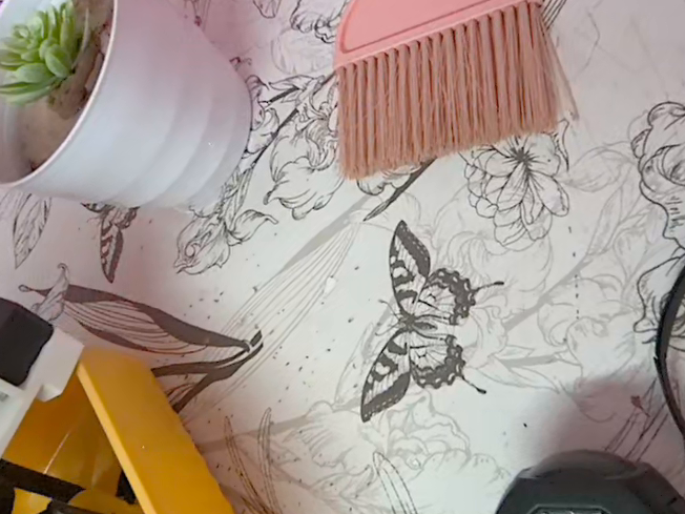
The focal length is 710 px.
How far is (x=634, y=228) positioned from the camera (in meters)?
0.285

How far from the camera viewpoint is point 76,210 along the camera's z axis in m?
0.529

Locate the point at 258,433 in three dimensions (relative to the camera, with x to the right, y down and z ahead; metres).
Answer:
(-0.042, 0.084, 0.386)

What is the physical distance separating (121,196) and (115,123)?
53 mm

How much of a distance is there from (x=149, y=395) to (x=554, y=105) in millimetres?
256

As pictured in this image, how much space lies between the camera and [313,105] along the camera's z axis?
1.338ft

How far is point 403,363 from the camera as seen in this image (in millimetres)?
341

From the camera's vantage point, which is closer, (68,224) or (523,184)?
(523,184)

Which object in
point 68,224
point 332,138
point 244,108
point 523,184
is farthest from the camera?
point 68,224

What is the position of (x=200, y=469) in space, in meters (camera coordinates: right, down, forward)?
(-0.071, 0.099, 0.381)

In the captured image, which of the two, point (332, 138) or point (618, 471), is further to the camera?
point (332, 138)

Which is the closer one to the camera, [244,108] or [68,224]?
[244,108]

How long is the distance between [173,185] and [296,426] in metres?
0.140

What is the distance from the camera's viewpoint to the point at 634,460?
0.272 m

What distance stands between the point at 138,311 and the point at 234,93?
146 mm

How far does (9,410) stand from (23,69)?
151mm

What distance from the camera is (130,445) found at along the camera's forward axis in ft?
1.149

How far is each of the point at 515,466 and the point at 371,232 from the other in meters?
0.127

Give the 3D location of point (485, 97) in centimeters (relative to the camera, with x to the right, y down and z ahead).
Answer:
(6.9, -7.2, 32.9)

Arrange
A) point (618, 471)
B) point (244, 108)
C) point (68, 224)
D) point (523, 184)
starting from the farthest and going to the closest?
point (68, 224) > point (244, 108) > point (523, 184) > point (618, 471)

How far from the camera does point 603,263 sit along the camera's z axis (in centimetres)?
29.1

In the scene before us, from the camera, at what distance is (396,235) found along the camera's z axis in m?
0.356

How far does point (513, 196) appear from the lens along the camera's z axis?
32.1 centimetres
